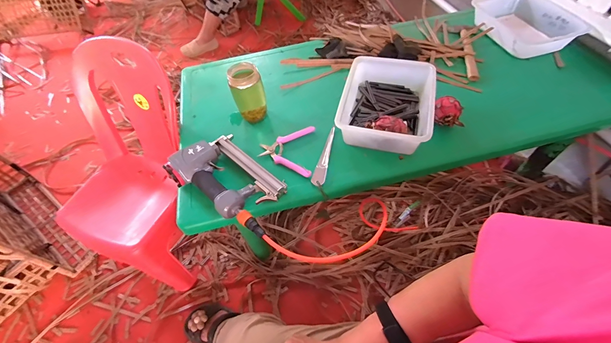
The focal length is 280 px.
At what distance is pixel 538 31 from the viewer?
3.065 ft

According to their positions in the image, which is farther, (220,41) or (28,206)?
(220,41)

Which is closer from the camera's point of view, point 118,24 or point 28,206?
point 28,206

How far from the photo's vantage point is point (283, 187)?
0.59 m

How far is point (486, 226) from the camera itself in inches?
13.16

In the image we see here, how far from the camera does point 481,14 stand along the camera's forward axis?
3.079ft

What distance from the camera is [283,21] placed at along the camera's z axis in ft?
6.80

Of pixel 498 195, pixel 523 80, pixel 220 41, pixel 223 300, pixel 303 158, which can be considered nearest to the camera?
pixel 303 158

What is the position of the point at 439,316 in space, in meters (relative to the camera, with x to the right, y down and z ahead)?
(0.177, 0.191, 0.370)

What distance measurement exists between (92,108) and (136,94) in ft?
0.47

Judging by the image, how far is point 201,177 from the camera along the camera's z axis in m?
0.59

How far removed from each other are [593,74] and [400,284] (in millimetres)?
853

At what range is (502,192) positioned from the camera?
3.570 ft

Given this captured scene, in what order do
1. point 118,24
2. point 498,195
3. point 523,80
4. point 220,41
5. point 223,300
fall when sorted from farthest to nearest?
1. point 118,24
2. point 220,41
3. point 498,195
4. point 223,300
5. point 523,80

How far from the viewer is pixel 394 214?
1.08 meters

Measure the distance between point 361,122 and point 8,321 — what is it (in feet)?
4.16

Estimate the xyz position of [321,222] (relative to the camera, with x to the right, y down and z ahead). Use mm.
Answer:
(60, 197, 1088)

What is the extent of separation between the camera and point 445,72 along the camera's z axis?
0.83 m

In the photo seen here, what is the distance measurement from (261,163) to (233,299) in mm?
549

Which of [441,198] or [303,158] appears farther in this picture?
[441,198]

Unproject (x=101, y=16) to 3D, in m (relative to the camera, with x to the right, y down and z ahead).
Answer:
(-1.585, -1.210, 2.183)

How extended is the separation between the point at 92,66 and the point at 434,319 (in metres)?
0.96

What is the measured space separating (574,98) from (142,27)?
2.44 metres
